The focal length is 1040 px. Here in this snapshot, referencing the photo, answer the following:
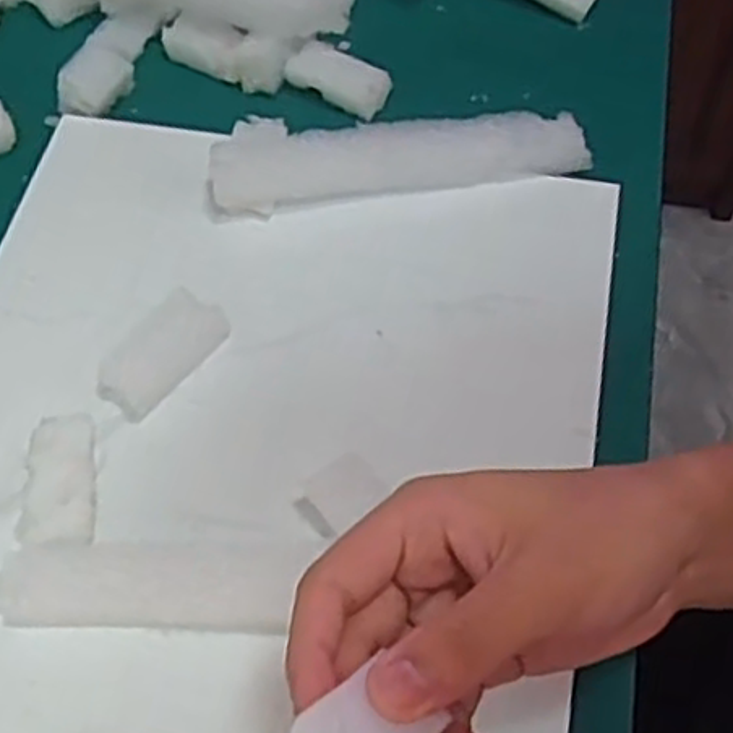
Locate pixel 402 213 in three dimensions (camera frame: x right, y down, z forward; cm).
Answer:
(1.8, -7.7, 51.2)

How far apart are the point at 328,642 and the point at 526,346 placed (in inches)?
8.97

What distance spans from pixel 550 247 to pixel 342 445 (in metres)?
0.150

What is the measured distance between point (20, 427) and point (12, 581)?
0.077 metres

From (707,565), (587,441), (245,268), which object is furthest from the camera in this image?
(245,268)

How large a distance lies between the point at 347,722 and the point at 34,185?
359 millimetres

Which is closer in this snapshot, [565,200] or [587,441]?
[587,441]

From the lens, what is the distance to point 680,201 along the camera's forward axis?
1334mm

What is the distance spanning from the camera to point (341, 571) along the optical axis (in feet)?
0.992

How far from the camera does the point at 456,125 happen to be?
0.509 m

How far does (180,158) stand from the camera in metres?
0.536

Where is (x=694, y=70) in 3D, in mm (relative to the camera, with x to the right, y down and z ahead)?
(374, -337, 1152)

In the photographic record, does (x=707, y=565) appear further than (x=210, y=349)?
No

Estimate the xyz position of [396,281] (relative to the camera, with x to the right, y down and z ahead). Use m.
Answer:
(0.015, -0.041, 0.496)

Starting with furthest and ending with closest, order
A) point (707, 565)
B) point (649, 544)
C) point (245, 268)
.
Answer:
point (245, 268) → point (707, 565) → point (649, 544)

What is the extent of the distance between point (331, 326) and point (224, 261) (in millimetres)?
65

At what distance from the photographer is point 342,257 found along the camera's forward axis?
0.499m

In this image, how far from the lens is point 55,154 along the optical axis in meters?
0.538

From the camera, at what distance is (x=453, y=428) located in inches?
17.88

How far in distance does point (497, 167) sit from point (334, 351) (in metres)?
0.130

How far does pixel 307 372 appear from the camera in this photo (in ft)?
1.537

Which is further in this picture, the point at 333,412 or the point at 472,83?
the point at 472,83

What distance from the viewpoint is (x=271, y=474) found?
17.64 inches
